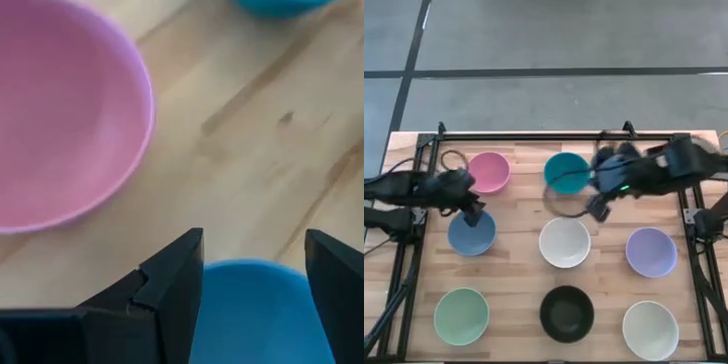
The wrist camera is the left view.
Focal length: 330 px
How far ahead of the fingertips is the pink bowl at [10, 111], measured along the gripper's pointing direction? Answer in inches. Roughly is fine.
6 inches along the approach axis.

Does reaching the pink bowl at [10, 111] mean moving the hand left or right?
My answer: left.

